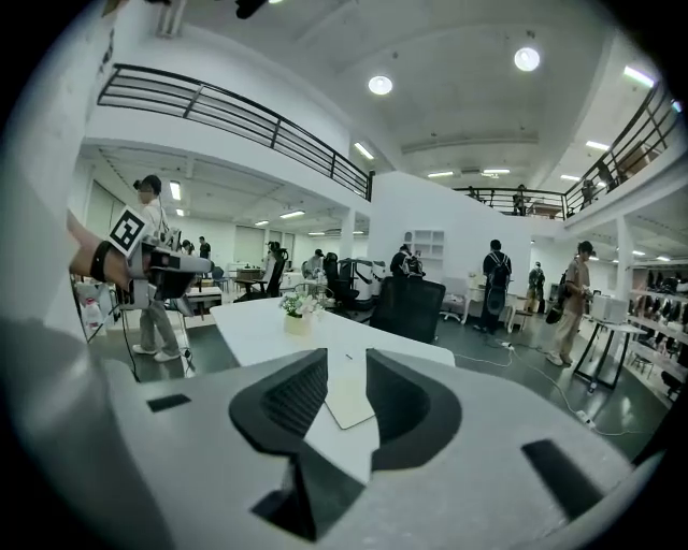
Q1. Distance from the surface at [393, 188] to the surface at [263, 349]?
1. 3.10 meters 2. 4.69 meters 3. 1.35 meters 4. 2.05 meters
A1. 2

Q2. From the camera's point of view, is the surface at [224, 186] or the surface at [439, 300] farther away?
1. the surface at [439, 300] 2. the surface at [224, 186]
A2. 2

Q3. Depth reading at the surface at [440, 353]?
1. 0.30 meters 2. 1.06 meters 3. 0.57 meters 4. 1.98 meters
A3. 3

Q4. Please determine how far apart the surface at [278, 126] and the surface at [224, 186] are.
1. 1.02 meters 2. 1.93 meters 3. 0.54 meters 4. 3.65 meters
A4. 2

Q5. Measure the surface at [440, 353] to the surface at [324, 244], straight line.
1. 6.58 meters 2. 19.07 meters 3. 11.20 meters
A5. 1

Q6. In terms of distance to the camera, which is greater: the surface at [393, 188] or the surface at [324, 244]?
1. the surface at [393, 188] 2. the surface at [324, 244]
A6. 2

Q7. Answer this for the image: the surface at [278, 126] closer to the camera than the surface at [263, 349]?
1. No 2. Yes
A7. 1

